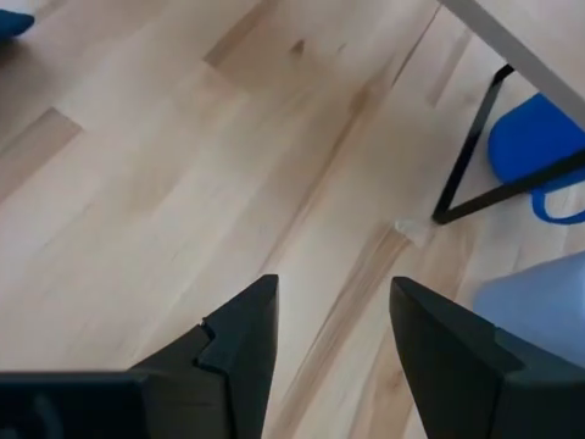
Please report the distance between the lens and the shelf at x=566, y=46. -> 7.1 inches
In three-dimensional space, how far apart are the surface at x=20, y=335 and the shelf at x=566, y=46? -> 11.9 inches
The surface at x=34, y=174 from the surface at x=81, y=265, distance? -> 2.3 inches
